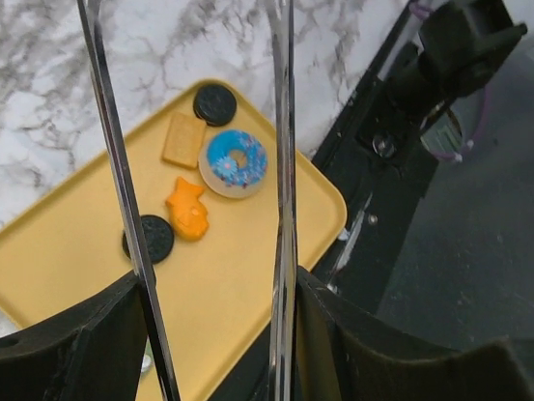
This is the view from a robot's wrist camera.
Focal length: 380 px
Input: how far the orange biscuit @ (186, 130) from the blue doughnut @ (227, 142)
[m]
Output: 0.046m.
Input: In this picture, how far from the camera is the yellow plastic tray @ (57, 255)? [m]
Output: 0.323m.
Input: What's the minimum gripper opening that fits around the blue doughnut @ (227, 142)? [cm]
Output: 6.0cm.
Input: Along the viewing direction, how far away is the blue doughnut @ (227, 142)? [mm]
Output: 369mm.
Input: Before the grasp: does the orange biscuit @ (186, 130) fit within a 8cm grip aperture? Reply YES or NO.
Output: YES.
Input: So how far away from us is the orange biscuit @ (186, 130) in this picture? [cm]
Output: 38.4cm.
